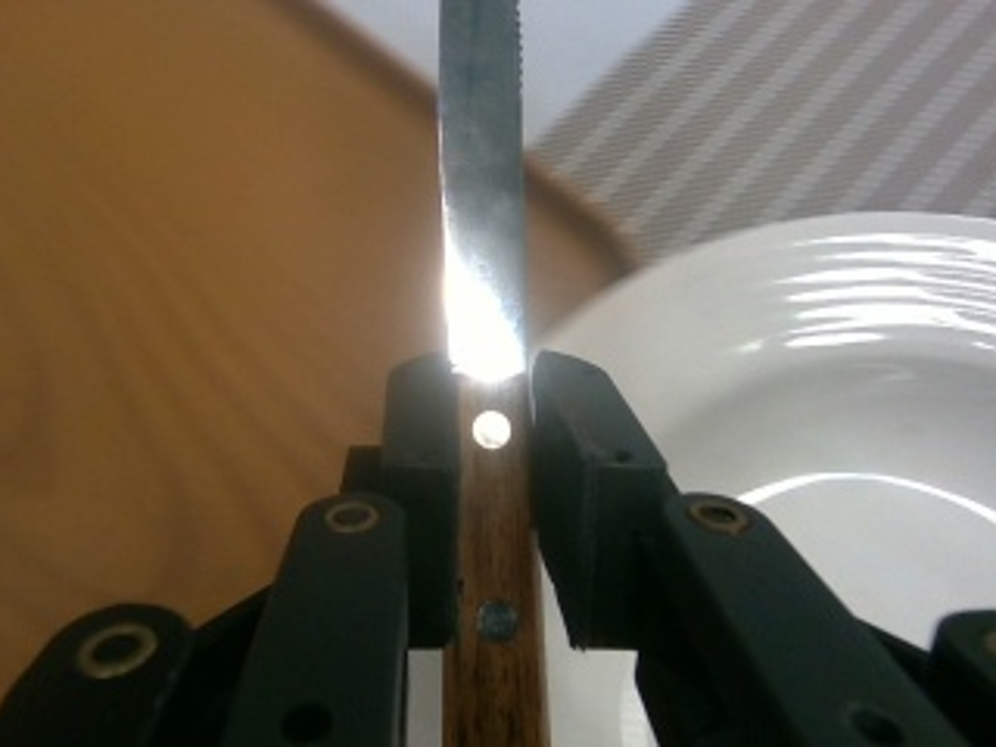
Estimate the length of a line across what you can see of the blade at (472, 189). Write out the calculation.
Actual size: about 1.1 cm
Endpoints: (444, 190), (522, 188)
Size in the image = sqrt((522 - 444)^2 + (190 - 188)^2) = 78 px
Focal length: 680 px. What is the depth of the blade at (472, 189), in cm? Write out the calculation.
Depth = focal length * actual size / size in the image = 680 * 1.1 / 78 = 9.6 cm
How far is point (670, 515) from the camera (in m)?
0.070
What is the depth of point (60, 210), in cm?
19.7
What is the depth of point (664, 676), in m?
0.070
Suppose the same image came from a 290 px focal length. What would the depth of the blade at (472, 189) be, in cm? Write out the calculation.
Depth = focal length * actual size / size in the image = 290 * 1.1 / 78 = 4.1 cm
